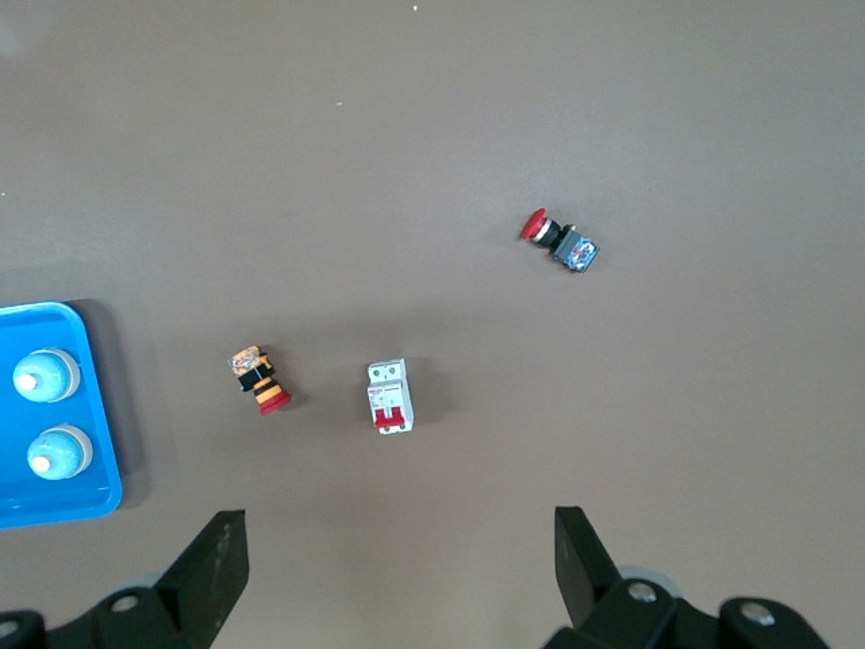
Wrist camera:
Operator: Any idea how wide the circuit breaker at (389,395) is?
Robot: 4.3 centimetres
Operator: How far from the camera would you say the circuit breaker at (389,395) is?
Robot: 55.0 centimetres
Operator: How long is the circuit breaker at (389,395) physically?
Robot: 7.7 centimetres
